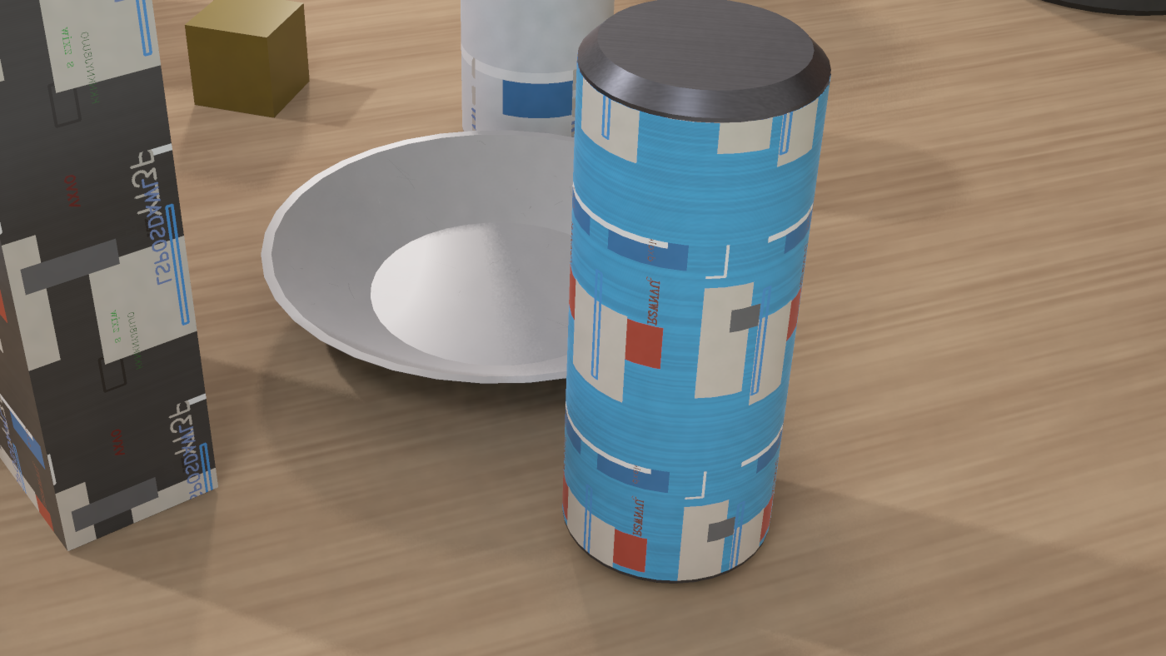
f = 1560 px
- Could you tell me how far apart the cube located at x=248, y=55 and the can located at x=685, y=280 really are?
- 11.3 inches.
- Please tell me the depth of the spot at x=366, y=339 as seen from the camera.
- 17.4 inches.
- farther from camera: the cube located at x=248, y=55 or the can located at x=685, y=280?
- The cube.
